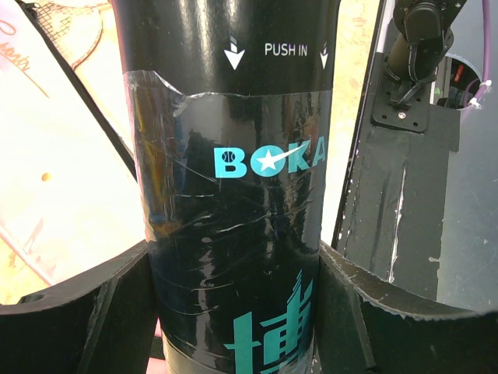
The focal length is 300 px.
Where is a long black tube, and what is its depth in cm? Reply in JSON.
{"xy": [233, 116], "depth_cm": 7.4}
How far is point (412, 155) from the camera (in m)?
0.381
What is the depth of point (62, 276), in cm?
31.8
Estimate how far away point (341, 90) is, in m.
0.429
